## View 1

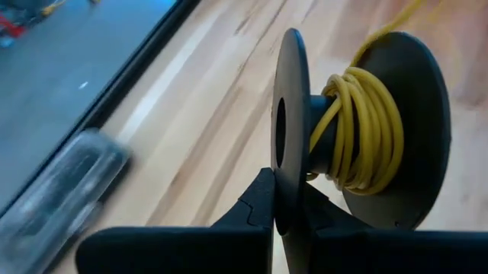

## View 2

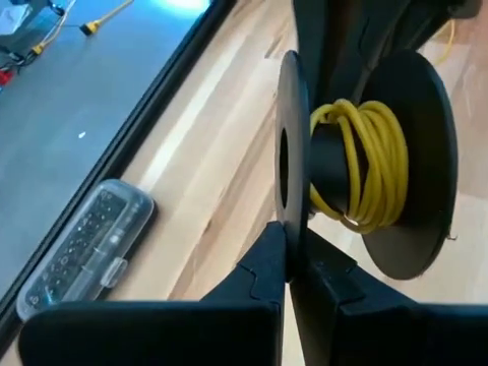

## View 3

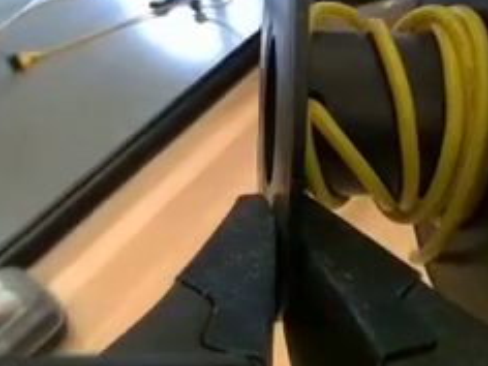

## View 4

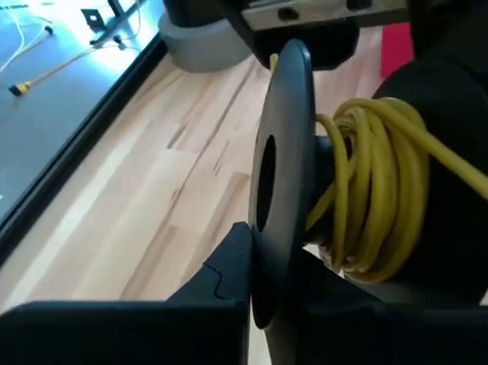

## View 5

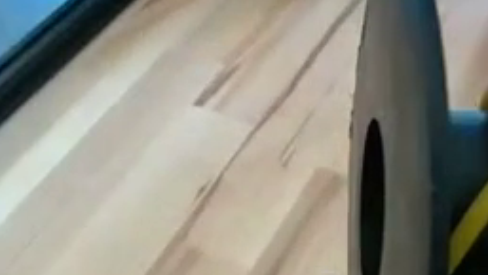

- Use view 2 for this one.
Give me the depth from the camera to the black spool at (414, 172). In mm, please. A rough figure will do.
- 92 mm
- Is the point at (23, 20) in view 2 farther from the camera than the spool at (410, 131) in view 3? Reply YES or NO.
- YES
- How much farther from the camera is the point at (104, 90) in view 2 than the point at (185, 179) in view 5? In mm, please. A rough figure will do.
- 1703 mm
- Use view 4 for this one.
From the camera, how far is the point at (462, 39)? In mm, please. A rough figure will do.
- 74 mm
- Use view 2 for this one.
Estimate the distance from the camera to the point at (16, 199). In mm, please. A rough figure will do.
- 1777 mm
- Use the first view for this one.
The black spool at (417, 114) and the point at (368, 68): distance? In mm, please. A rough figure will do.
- 38 mm
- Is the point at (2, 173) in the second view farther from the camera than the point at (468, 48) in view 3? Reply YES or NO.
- YES
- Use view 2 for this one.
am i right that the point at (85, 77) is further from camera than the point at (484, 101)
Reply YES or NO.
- YES
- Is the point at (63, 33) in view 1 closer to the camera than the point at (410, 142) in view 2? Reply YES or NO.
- NO
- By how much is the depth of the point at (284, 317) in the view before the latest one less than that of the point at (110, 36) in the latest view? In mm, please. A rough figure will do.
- 357 mm
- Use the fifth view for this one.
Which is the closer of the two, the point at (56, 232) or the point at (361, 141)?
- The point at (361, 141)
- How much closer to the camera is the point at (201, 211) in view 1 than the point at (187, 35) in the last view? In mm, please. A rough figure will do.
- 170 mm
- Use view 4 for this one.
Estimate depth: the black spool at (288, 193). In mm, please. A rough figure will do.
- 70 mm
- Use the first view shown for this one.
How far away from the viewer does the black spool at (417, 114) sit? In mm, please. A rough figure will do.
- 80 mm
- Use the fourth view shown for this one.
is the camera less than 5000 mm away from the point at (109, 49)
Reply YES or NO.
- YES
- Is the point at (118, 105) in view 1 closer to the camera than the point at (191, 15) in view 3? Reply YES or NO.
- YES
